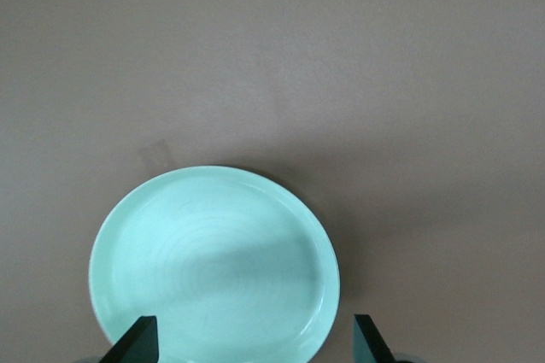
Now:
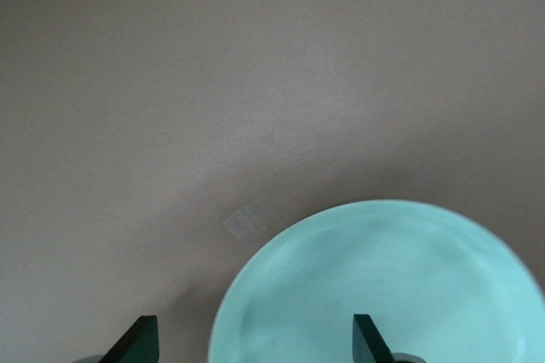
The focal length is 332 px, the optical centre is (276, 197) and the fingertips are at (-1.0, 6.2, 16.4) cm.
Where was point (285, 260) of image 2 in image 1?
[174, 193]
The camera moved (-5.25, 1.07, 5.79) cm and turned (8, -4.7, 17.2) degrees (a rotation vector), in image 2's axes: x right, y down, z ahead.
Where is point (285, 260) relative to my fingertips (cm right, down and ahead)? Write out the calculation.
Same point in image 1: (174, 193)
Lens distortion: small
Without the rotation = (174, 193) rotated by (-8, 4.7, -17.2) degrees = (212, 265)
Disparity in x = 212 - 285 = -73 px
Pixels from centre = 212 - 276 = -64 px
Depth = (focal length * move right - pixels from centre * move ahead) / disparity = (332 * (-5.25) - (-64) * 5.79) / (-73) = (-1743 - (-370.56)) / (-73) = -1372.44 / (-73) = 18.8 cm
Right of the camera = (x - centre x) * depth / focal length = (285 - 276) * 18.8 / 332 = 0.5 cm
Down from the camera = (y - centre y) * depth / focal length = (260 - 197) * 18.8 / 332 = 3.6 cm
Offset = (right, down, depth) - fingertips = (0.5, 3.6, 18.8) - (-1.0, 6.2, 16.4) = (1.5, -2.6, 2.4) cm
Is that point where the fingertips would close? no
